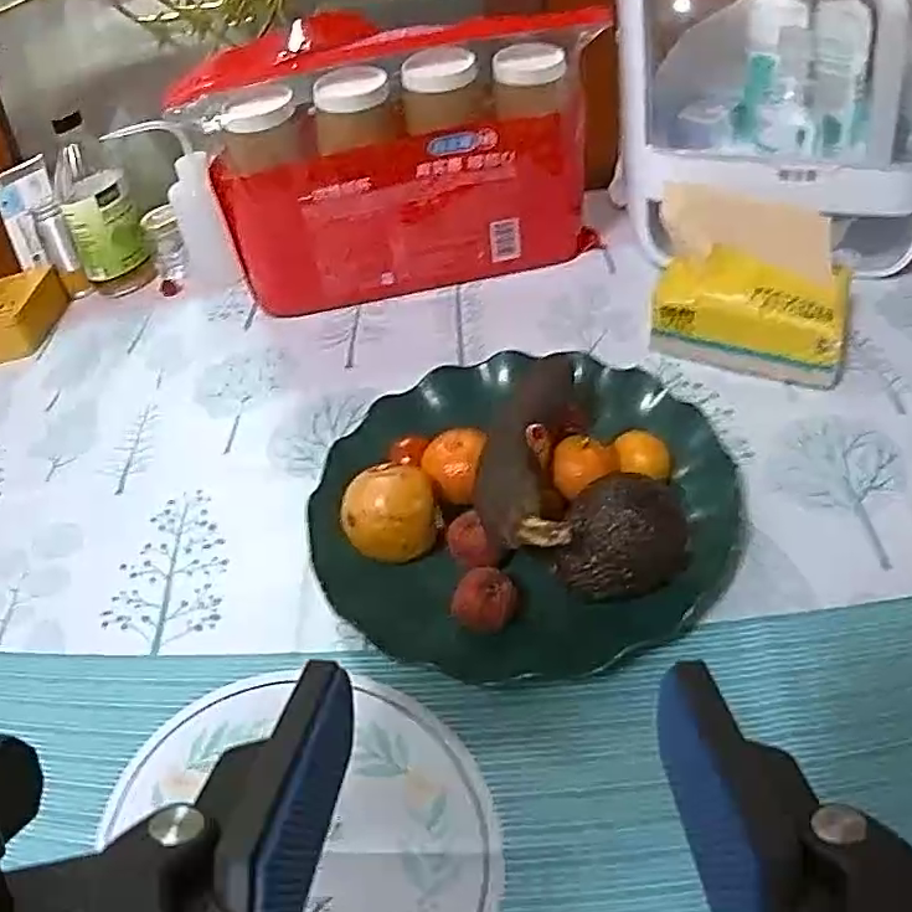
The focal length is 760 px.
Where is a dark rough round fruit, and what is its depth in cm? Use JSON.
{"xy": [623, 552], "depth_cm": 35.5}
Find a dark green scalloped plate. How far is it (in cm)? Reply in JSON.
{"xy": [701, 521], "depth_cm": 39.9}
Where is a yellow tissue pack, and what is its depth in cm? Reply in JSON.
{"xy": [757, 310], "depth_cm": 47.5}
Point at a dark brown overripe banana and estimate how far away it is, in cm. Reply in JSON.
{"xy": [518, 465], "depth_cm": 38.3}
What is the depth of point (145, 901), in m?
0.062
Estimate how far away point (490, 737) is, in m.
0.346
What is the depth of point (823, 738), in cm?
32.4
